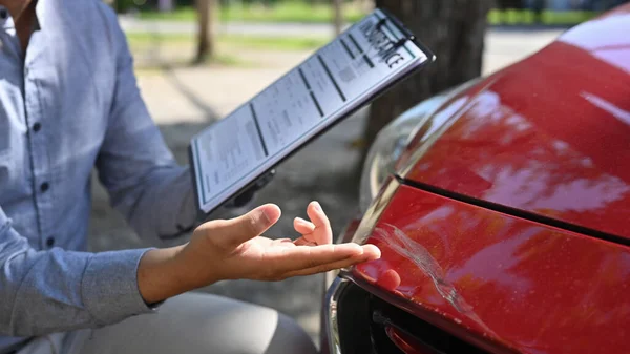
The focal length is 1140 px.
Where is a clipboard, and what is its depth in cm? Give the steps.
Position in the image: (301, 107)
Opposite edges: (194, 185), (408, 32)
Size in pixels = √((408 − 194)² + (185 − 32)²) = 263 px
Physical size ≈ 27.7 cm
Distance from the camera = focal length × physical size ÷ size in pixels = 1140 × 27.7 ÷ 263 = 120.1 cm
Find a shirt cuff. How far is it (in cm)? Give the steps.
Position in the image: (113, 286)
Opposite edges: (111, 323), (116, 251)
Size in pixels = √((116 − 111)² + (323 − 251)²) = 72 px
Physical size ≈ 6.6 cm
Distance from the camera = focal length × physical size ÷ size in pixels = 1140 × 6.6 ÷ 72 = 104.5 cm
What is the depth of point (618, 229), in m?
0.98
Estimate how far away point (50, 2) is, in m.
1.25
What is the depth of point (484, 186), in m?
1.08
